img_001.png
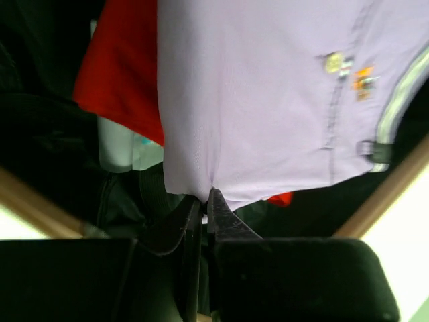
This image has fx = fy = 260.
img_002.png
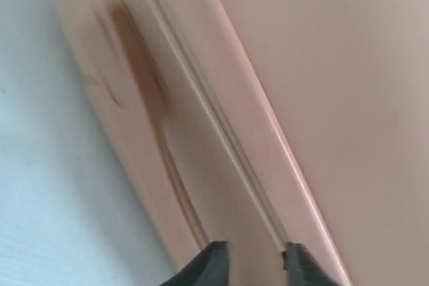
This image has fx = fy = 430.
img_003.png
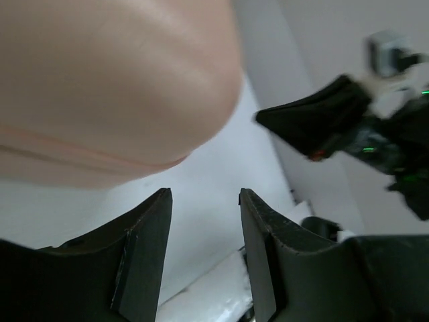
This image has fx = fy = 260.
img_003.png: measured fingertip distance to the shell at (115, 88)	3.3in
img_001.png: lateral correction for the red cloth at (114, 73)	left
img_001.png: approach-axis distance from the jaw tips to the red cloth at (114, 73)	2.3in
